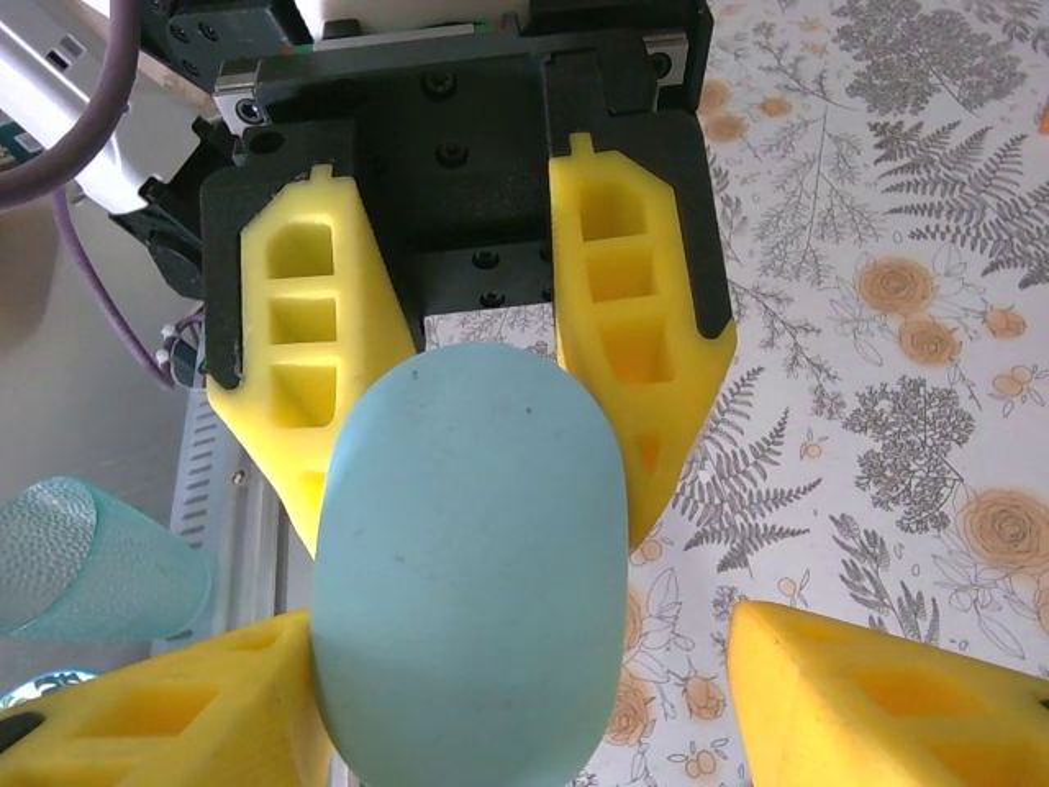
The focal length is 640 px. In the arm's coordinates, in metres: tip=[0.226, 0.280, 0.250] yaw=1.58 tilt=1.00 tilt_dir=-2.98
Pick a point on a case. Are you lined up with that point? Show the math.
Case: at (477, 559)
Spot straight below the gripper: (537, 636)
Error right in the picture ≈ -0.002 m
Error up in the picture ≈ 0.005 m
Picture right, in the arm's axes = (cos(yaw), sin(yaw)) = (cos(1.58), sin(1.58)) = (-0.009, 1.000)
Picture up, in the arm's axes = (-sin(yaw), cos(yaw)) = (-1.000, -0.009)
Move = error right × picture right + error up × picture up = -0.002 × (-0.009, 1.000) + 0.005 × (-1.000, -0.009) = (-0.005, -0.002) m
Target = tip + move = (0.226, 0.280) + (-0.005, -0.002) = (0.221, 0.278) m
Distance to move = √((-0.005)² + (-0.002)²) = 0.005 m
Lined up (within 0.02 m)? 0.005 < 0.02, so yes
